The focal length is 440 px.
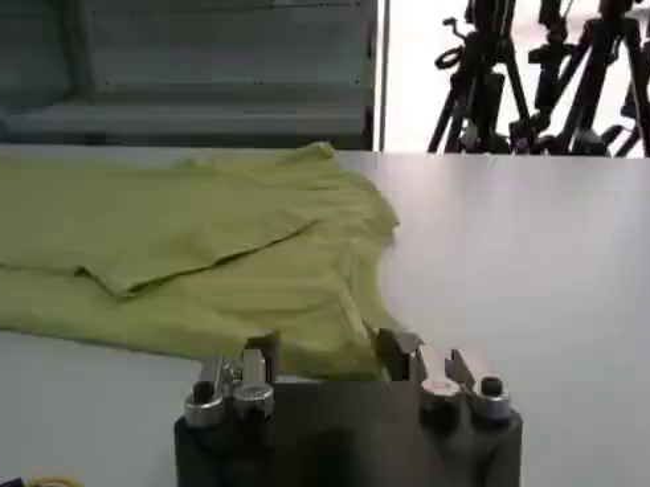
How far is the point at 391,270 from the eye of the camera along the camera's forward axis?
0.301 metres

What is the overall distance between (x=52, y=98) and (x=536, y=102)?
129.6cm

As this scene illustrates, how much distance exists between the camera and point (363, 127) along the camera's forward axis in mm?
940

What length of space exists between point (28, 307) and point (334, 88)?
108.0 centimetres

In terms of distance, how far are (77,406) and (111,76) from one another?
4.638ft

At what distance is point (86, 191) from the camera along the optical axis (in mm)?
447

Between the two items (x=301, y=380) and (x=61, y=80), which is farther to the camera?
(x=61, y=80)

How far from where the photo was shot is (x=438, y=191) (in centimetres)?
42.2

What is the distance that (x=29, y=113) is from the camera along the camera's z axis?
1.138m

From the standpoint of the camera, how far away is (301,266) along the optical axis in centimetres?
30.6

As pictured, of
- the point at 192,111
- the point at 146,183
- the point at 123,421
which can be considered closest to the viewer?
the point at 123,421

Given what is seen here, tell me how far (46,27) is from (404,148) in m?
1.074

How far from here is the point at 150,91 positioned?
4.292 feet

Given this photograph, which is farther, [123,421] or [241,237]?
[241,237]

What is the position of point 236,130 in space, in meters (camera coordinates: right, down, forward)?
(-0.203, -0.259, 1.011)

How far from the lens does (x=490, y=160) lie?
49.8 cm

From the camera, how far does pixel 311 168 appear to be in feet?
1.591

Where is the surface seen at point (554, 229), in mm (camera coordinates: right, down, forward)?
(181, -11, 347)

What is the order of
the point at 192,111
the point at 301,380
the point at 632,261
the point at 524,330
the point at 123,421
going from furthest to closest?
the point at 192,111
the point at 632,261
the point at 524,330
the point at 301,380
the point at 123,421

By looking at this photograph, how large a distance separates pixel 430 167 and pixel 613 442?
0.343 m

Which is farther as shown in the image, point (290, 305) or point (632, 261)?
point (632, 261)

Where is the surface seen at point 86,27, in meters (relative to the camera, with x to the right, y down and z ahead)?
(-0.712, -0.646, 1.310)

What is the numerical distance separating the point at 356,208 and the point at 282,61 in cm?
101.0
